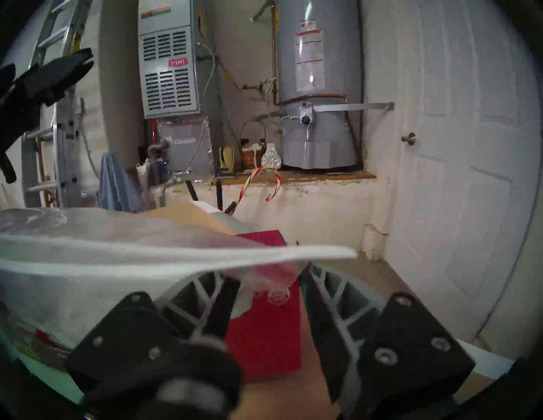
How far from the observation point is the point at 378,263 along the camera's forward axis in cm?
140.5

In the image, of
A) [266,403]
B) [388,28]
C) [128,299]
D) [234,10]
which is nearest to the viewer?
[128,299]

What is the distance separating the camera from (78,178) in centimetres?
96.9

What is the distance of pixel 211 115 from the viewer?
146.0 centimetres

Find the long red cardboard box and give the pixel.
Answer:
(268, 332)

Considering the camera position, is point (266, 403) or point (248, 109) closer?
point (266, 403)

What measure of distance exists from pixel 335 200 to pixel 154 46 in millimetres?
1496

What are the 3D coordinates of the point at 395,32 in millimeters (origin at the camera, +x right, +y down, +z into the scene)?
(739, -1003, 972)

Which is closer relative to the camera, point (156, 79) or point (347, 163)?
point (156, 79)

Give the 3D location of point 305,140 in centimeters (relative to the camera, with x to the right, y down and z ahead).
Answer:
(24.8, -43.8, 138.4)

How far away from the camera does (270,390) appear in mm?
123

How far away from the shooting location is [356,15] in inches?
47.51

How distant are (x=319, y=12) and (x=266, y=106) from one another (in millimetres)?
893

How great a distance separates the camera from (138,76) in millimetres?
1493

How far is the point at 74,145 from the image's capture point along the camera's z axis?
3.014 feet

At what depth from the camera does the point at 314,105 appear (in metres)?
1.300

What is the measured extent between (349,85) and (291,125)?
46.9 cm

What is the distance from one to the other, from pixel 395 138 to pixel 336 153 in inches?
14.93
